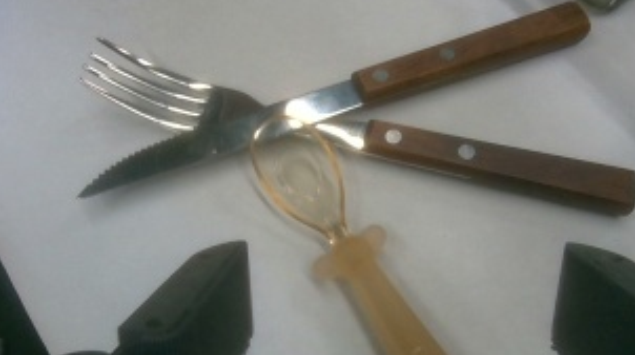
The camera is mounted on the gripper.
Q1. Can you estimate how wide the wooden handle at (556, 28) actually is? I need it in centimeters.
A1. 1.4

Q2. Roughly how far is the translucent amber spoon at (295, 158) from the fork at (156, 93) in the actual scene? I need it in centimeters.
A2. 6.5

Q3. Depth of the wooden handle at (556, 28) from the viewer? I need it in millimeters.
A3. 179

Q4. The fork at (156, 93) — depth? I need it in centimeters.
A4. 18.3

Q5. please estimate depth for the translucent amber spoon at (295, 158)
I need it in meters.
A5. 0.172

